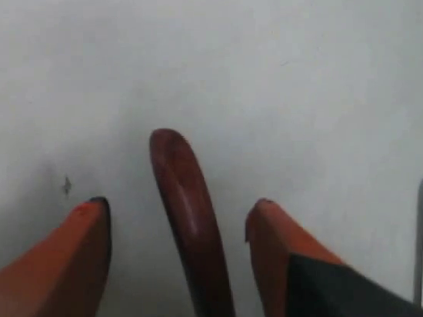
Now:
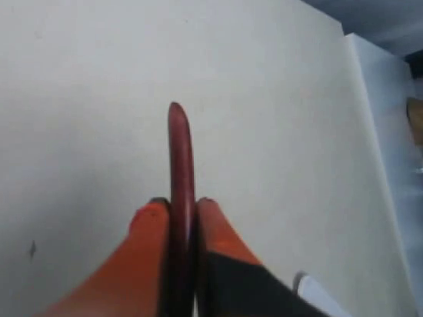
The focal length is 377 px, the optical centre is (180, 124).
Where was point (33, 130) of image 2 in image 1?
[36, 29]
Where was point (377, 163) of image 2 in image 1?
out of view
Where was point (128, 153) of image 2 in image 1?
[179, 49]
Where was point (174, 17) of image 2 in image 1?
out of view
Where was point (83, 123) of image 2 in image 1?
[109, 14]
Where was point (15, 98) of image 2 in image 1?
out of view
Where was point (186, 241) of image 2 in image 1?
on the gripper
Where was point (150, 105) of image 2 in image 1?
out of view
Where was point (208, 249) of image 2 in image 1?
on the gripper
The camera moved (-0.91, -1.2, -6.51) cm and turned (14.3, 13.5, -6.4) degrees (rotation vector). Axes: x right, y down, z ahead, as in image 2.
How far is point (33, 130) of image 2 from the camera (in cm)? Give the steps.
In image 1: (36, 29)
Lens distortion: small
Corrected for the turn = (36, 29) rotated by (-14.3, -13.5, 6.4) degrees = (-62, 98)
Shift in x = -62 - 33 = -95 px
Pixels from centre = -62 - 180 = -242 px
Depth = (focal length * move right - pixels from centre * move ahead) / shift = (377 * (-0.91) - (-242) * (-6.51)) / (-95) = (-343.07 - 1575.42) / (-95) = -1918.49 / (-95) = 20.2 cm
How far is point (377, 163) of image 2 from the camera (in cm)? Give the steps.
In image 1: out of view, so can't triangulate
Depth ~ 91.7 cm
